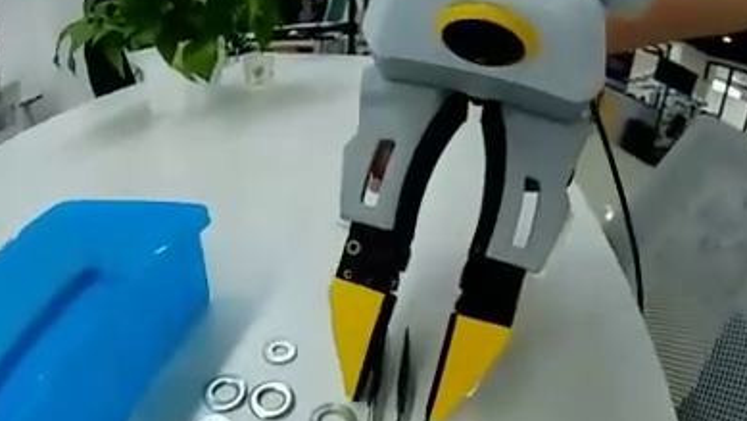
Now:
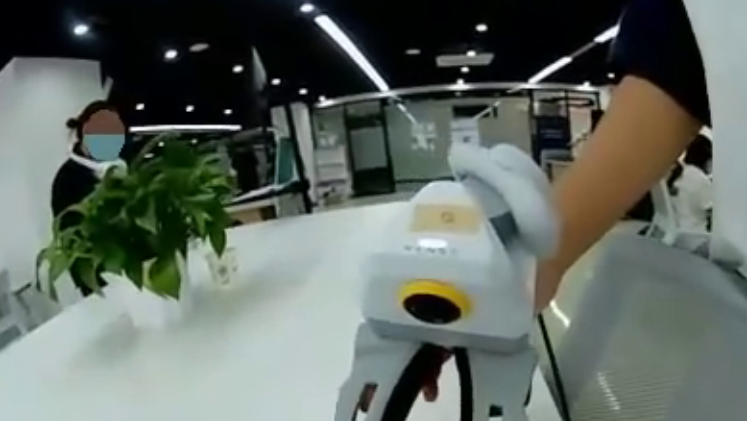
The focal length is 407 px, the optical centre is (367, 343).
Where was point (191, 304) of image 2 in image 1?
[217, 98]
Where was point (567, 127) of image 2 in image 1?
[629, 64]
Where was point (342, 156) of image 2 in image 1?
hidden
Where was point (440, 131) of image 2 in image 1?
hidden
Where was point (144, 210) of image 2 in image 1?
out of view
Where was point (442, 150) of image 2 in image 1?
hidden
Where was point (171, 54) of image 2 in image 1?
out of view
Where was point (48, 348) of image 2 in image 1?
[51, 135]
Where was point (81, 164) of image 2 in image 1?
out of view
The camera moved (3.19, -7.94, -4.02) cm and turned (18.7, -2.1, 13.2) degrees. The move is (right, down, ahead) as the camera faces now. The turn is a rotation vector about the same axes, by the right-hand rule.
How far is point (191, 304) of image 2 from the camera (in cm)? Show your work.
Same point in image 1: (217, 98)
Lens distortion: too large to triangulate
Depth by eye ≈ 75.2 cm
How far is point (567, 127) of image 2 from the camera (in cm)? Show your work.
Same point in image 1: (629, 64)
Lens distortion: too large to triangulate
Depth by eye ≈ 492.8 cm
